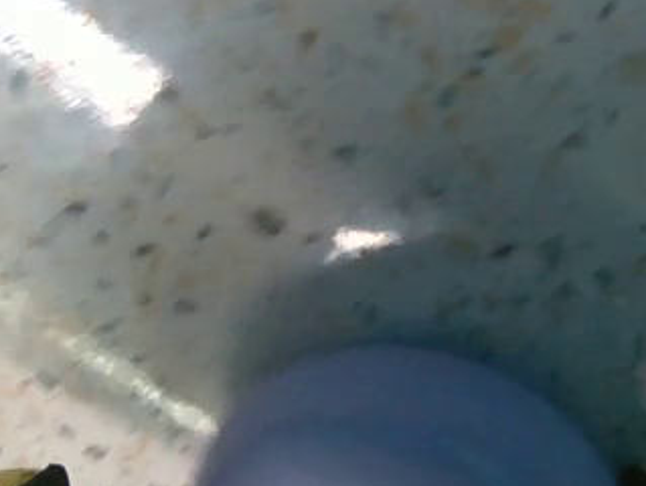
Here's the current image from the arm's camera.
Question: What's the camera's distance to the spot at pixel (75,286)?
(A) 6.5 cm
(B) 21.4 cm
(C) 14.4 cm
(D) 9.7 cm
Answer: (D) 9.7 cm

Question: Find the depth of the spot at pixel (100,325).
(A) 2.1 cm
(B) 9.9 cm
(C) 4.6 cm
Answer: (B) 9.9 cm

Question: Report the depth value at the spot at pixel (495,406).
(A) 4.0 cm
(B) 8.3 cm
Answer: (B) 8.3 cm

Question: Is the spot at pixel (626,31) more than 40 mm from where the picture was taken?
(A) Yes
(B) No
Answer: (A) Yes

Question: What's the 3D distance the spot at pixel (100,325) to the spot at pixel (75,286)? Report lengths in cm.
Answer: 0.6 cm

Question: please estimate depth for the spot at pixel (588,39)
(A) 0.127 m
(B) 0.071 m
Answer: (B) 0.071 m

